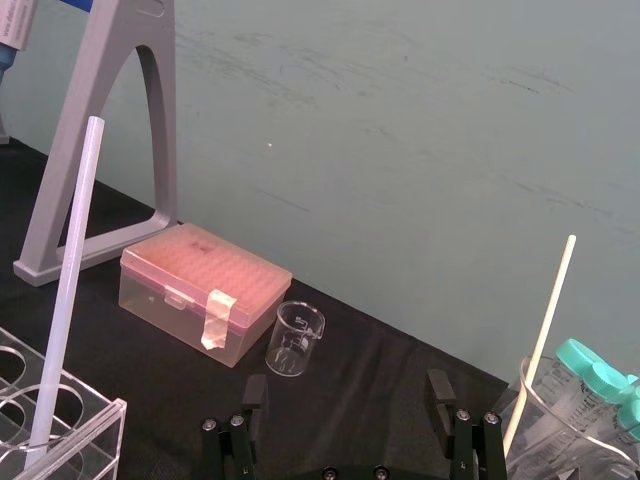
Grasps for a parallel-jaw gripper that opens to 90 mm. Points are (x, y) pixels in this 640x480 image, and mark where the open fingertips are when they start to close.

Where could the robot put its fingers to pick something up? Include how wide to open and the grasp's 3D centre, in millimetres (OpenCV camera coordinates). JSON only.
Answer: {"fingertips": [[277, 372], [327, 341]], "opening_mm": 64, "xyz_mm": [-16, 88, 318]}

